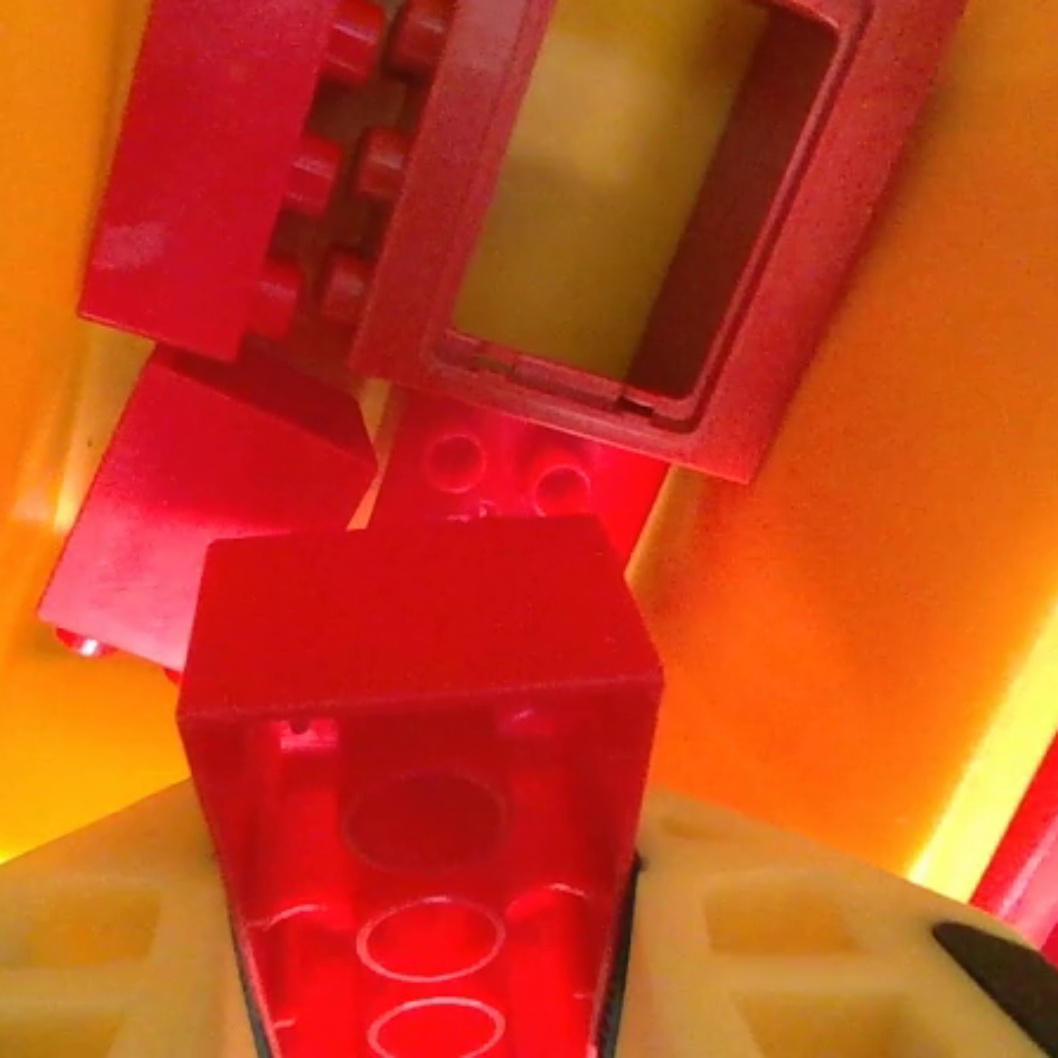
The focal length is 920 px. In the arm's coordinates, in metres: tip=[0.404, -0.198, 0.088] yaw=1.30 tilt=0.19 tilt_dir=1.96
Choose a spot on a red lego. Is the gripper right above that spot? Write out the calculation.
Red lego: at (416, 704)
Going straight down, the gripper lands at: (429, 829)
Error right in the picture ≈ -0.005 m
Error up in the picture ≈ 0.030 m
Picture right, in the arm's axes = (cos(yaw), sin(yaw)) = (cos(1.30), sin(1.30)) = (0.267, 0.964)
Picture up, in the arm's axes = (-sin(yaw), cos(yaw)) = (-0.964, 0.267)
Move = error right × picture right + error up × picture up = -0.005 × (0.267, 0.964) + 0.030 × (-0.964, 0.267) = (-0.030, 0.003) m
New position = tip + move = (0.404, -0.198) + (-0.030, 0.003) = (0.374, -0.195) m
Length of the move = √((-0.030)² + 0.003²) = 0.030 m
Lined up (within 0.02 m)? 0.030 ≥ 0.02, so no
